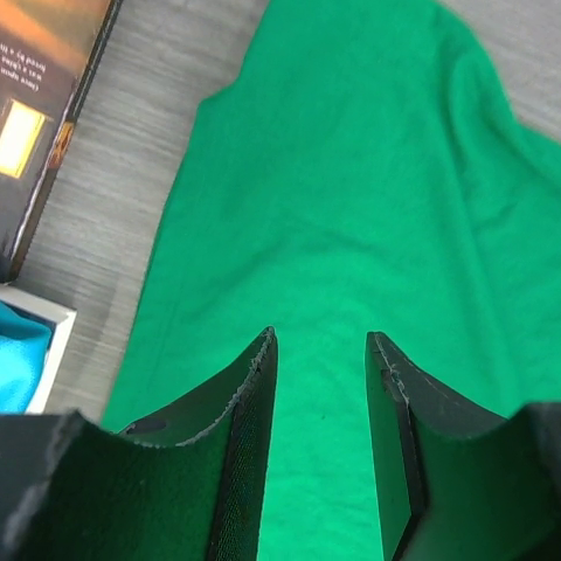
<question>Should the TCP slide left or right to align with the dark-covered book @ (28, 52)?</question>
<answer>left</answer>
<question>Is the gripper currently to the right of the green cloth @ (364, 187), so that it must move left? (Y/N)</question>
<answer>N</answer>
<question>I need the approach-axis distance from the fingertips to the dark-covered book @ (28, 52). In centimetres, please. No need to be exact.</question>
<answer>14 cm</answer>
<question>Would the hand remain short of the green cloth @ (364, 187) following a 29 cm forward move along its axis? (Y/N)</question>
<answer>N</answer>
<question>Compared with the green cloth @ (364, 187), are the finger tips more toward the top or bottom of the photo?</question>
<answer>bottom</answer>
